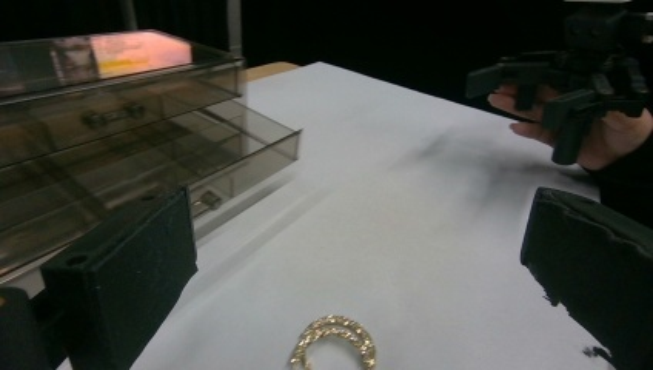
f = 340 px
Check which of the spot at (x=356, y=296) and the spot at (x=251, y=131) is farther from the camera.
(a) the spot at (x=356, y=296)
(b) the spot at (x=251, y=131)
b
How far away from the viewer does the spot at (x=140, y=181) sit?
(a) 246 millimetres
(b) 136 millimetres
a
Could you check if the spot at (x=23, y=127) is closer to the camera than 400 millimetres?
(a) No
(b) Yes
b
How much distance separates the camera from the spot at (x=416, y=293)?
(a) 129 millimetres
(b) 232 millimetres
b
